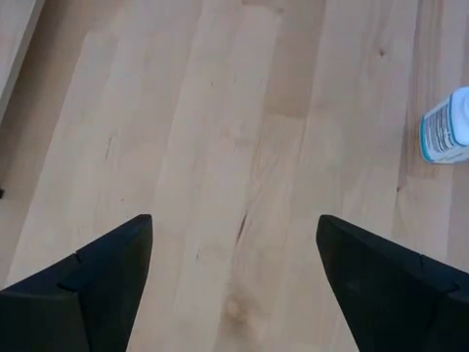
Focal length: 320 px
Q1. Work out how much the end effector should move sideways and vertically to point at the white bottle at (466, 127). No need to be exact. Tell me briefly.
A1. It needs 7 inches to the right and 0 inches up.

Q2. What depth does the camera see the white bottle at (466, 127) at? No need to be exact. Tell me briefly.
A2. Around 9 inches.

